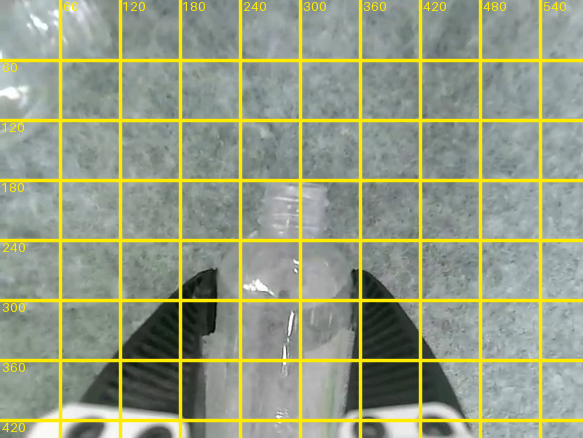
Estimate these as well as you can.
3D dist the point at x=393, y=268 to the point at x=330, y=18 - 4 in.
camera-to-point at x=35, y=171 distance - 5 in.
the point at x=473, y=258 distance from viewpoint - 6 in.
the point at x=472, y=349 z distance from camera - 7 in.
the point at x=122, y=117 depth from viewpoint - 5 in.
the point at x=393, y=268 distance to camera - 6 in.
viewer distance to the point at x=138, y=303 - 6 in.
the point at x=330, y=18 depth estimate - 5 in.
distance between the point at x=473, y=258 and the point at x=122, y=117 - 5 in.
